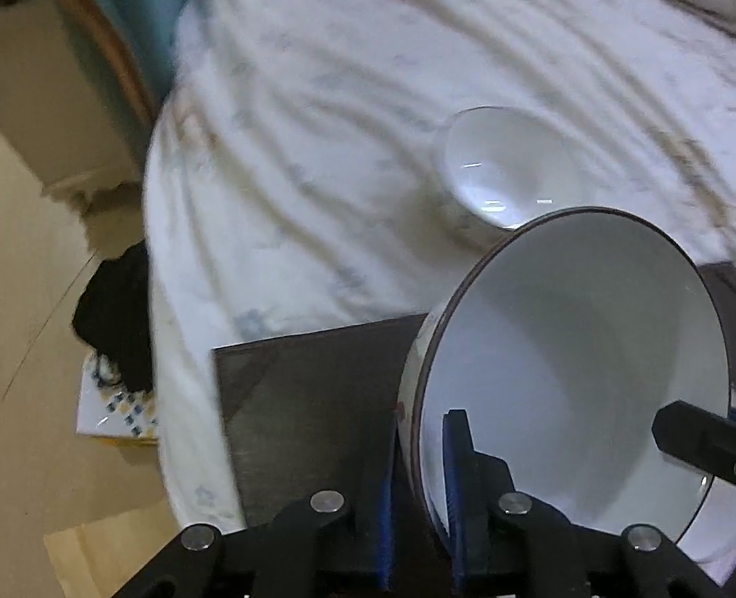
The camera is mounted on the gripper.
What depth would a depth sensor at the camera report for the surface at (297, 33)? 352mm
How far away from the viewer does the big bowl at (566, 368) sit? 136mm
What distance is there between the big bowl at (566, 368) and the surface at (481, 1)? 488mm
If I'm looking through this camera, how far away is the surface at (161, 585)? 54mm
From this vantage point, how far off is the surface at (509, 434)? 131mm
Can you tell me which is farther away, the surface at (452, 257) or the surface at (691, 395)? the surface at (452, 257)
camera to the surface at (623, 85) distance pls 384mm
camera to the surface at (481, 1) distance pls 416mm
